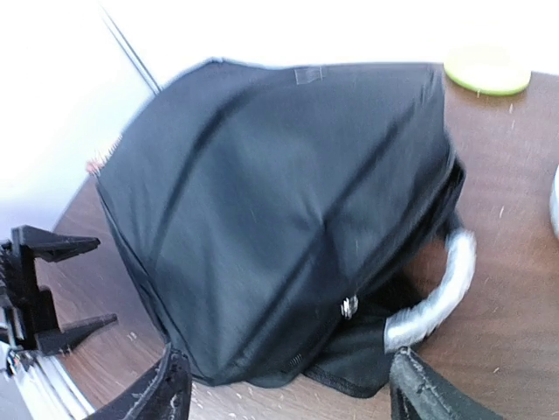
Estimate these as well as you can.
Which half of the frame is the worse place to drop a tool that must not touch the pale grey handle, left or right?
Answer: right
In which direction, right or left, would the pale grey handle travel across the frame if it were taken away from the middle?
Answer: right
